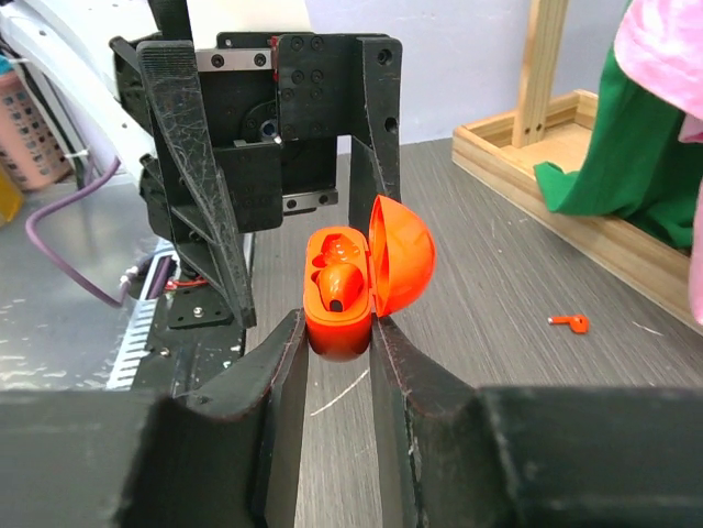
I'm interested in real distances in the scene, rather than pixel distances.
Input: How much distance lies between the spot at pixel <645, 297> and the spot at pixel <122, 310>, point to point?
Output: Roughly 54.5 cm in a straight line.
Input: As seen in the photo, which lies farther from the camera: the spot at pixel <122, 310> or the spot at pixel <341, 385>?
Output: My answer is the spot at pixel <122, 310>.
Input: Let me know the depth of the spot at pixel <634, 138>.
Output: About 36.3 cm.
Input: Please estimate how far the spot at pixel <126, 334> lies from the spot at pixel <171, 372>.
Output: Just about 8.5 cm.
